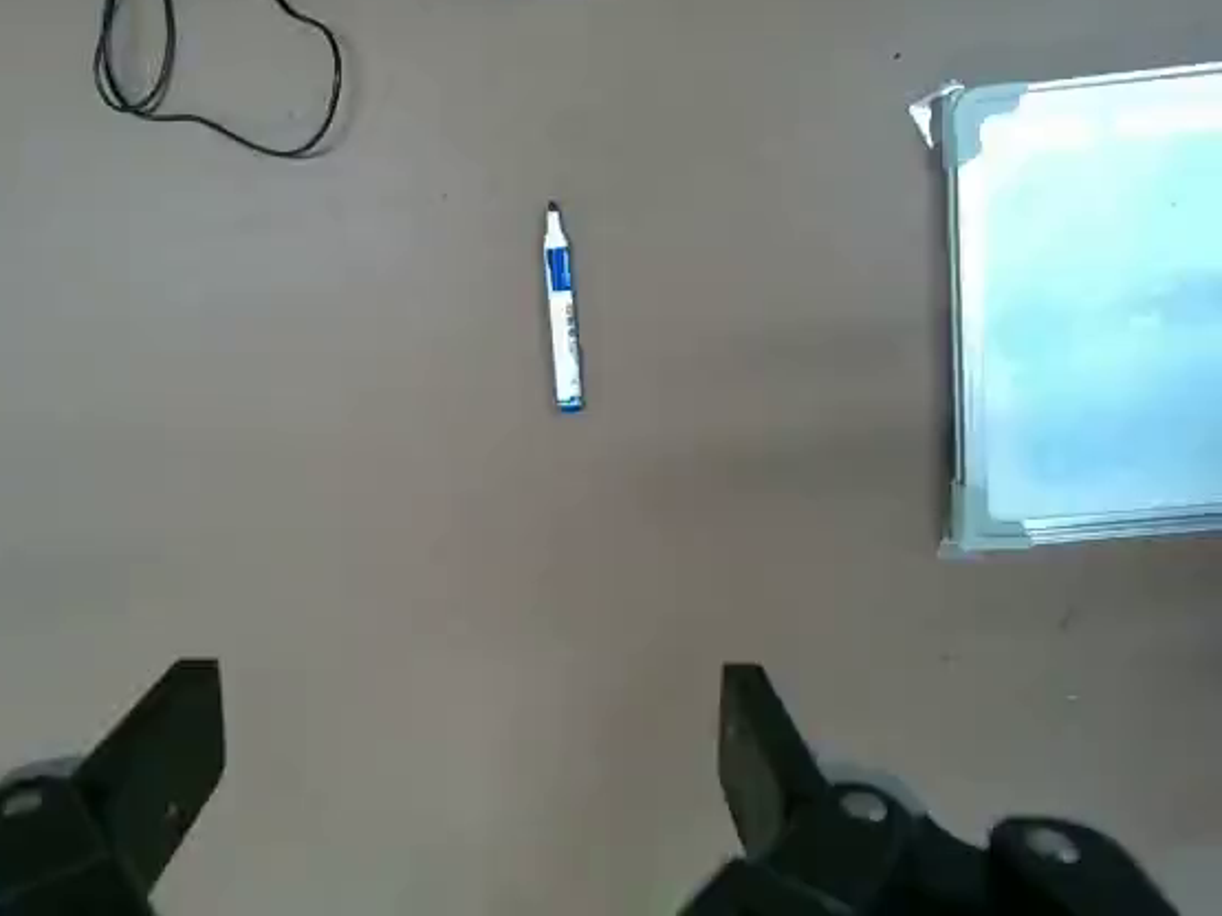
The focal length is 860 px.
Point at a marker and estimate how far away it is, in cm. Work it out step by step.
Location: (553, 245)
Edges: (552, 203), (570, 409)
Span in the image = √((570 − 552)² + (409 − 203)²) = 207 px
Physical span ≈ 13.4 cm
Distance from the camera = focal length × physical span / span in the image = 860 × 13.4 / 207 = 55.7 cm
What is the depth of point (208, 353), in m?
0.584
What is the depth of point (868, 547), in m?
0.578
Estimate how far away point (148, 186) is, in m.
0.570
